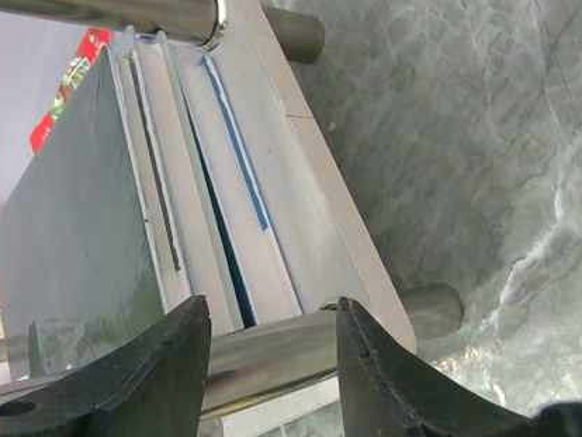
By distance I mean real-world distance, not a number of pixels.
range the point at column 151, row 427 to the point at column 101, row 10 = 18.5 cm
camera range gap the point at column 447, row 329 over the point at column 151, row 427 = 15.2 cm
depth at the point at column 501, row 326 = 22.9 cm
the point at column 197, row 238 camera depth = 20.4 cm
distance from the point at column 447, row 329 to the point at column 506, row 70 = 11.0 cm
measured depth of the point at column 101, row 10 = 22.3 cm
